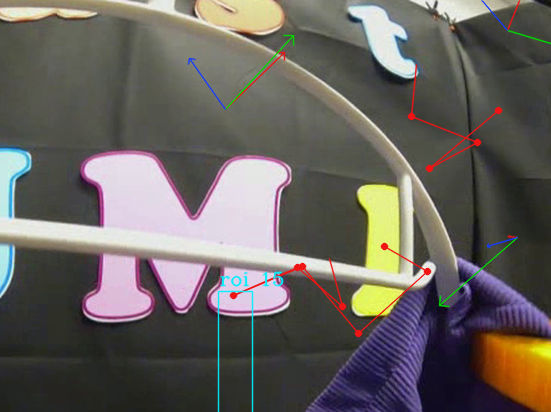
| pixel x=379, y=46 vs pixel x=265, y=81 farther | pixel x=379, y=46 |
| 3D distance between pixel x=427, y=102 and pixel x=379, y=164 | 285mm |
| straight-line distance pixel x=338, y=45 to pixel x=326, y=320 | 694mm |
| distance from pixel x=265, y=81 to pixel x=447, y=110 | 513mm |
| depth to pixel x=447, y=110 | 975mm |
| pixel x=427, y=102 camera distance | 947mm |
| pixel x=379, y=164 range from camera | 850mm |
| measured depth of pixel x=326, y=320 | 727mm |
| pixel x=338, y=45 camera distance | 867mm |
